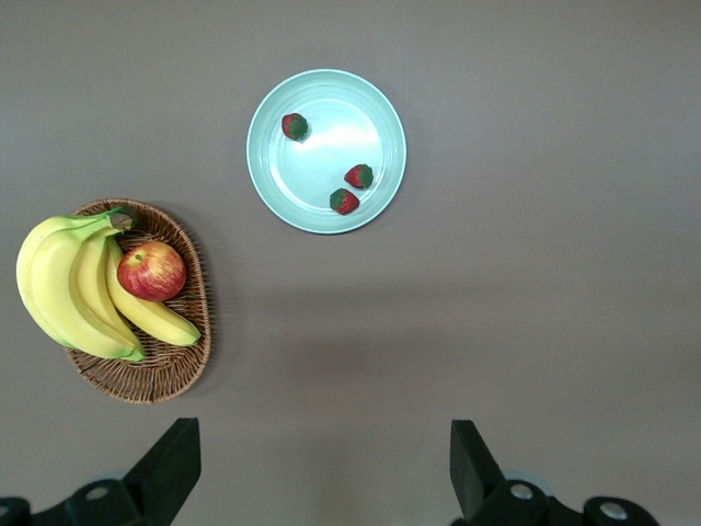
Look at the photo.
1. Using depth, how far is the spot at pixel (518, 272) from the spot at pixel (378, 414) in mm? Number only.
279
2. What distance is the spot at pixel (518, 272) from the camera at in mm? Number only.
565
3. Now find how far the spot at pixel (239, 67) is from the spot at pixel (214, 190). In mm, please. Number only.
158
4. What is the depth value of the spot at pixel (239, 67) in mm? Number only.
534
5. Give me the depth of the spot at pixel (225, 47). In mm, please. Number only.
530
